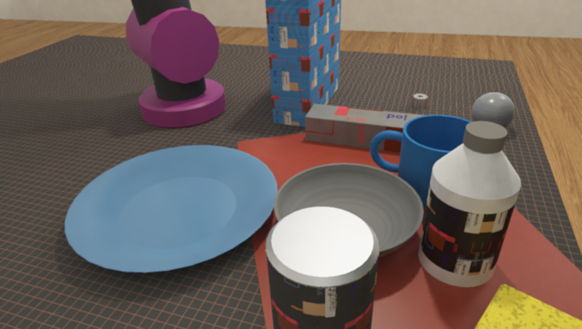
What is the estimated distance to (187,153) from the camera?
55.5 centimetres

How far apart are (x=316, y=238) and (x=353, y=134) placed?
1.075 ft

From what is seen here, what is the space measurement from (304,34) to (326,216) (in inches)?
13.87

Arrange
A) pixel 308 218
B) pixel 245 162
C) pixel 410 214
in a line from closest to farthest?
pixel 308 218
pixel 410 214
pixel 245 162

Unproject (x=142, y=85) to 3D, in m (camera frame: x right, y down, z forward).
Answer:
(-0.295, -0.158, 0.827)

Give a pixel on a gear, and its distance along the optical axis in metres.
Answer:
[419,101], 0.678 metres

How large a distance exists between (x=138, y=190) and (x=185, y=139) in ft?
0.462

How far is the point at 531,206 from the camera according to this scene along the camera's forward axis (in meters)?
0.463

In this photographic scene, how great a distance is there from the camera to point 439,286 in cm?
37.3

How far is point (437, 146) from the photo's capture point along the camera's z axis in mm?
514

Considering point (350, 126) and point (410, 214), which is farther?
point (350, 126)

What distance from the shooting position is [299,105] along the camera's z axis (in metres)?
0.630

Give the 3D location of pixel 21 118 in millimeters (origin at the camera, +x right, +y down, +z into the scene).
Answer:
(-462, -78, 714)

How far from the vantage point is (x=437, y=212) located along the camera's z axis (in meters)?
0.352

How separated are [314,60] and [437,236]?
343 mm

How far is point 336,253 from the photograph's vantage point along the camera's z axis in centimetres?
26.0

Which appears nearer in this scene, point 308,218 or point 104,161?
point 308,218

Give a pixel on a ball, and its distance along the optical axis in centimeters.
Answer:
(493, 109), 57.6 centimeters

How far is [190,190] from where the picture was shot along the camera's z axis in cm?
50.6

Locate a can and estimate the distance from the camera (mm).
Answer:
(322, 270), 248 mm

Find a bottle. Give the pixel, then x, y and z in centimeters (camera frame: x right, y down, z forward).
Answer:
[469, 208], at (14.0, 3.4, 32.8)
